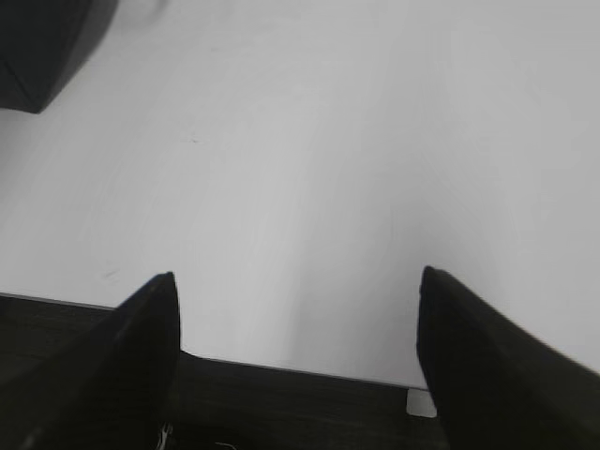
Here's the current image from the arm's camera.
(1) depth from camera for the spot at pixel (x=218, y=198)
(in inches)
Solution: 14.0in
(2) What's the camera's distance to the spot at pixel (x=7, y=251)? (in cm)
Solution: 34.0cm
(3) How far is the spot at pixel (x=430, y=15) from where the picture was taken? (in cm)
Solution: 42.1cm
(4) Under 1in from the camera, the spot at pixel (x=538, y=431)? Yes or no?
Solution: no
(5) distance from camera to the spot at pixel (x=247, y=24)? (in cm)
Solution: 43.0cm
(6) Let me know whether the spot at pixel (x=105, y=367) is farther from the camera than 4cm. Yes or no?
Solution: yes
